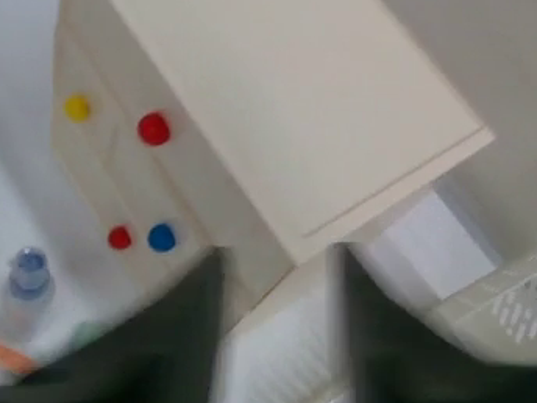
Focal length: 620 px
What side-to-side motion aligns the claw with the yellow knob? Estimate: 5.8 inches to the left.
I want to know how far the yellow knob is from the camera. It's roughly 16.5 inches from the lens.
